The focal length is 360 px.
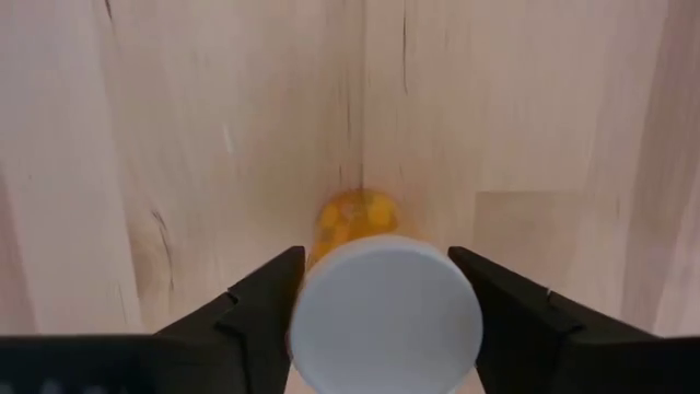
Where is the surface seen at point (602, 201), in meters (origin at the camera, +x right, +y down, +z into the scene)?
(0.107, 0.001, 0.149)

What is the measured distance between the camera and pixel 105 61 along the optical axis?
12.2cm

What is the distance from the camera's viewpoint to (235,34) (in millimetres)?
122

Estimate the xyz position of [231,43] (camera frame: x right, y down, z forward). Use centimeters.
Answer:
(-4.1, -5.5, 12.3)

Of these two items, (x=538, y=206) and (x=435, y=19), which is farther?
(x=538, y=206)

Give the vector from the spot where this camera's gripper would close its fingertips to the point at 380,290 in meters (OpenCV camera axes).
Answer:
(-0.003, 0.002, -0.028)

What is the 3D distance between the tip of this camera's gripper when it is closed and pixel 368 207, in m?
0.026

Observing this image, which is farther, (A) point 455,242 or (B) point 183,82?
(A) point 455,242

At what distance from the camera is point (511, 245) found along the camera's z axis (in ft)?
0.497

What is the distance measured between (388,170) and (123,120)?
99 millimetres

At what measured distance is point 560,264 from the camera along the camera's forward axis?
0.510 ft

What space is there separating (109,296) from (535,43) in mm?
194

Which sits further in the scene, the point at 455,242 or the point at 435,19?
the point at 455,242

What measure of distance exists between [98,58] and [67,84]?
0.015m

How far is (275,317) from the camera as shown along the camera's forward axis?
74 millimetres

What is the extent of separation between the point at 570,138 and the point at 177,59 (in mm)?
151

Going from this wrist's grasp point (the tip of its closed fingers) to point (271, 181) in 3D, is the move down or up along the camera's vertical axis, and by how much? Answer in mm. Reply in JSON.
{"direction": "up", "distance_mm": 26}

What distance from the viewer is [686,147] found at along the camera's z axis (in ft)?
0.474

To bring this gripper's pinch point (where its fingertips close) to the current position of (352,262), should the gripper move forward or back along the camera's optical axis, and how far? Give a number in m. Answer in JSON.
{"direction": "back", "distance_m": 0.029}

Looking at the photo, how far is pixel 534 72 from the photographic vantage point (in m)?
0.133

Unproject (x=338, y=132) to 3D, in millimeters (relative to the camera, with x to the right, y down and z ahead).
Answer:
(-4, -25, 134)

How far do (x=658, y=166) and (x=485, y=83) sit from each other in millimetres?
85

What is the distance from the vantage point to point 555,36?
13.0cm

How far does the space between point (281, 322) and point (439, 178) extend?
0.088 m

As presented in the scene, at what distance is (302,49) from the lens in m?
0.125
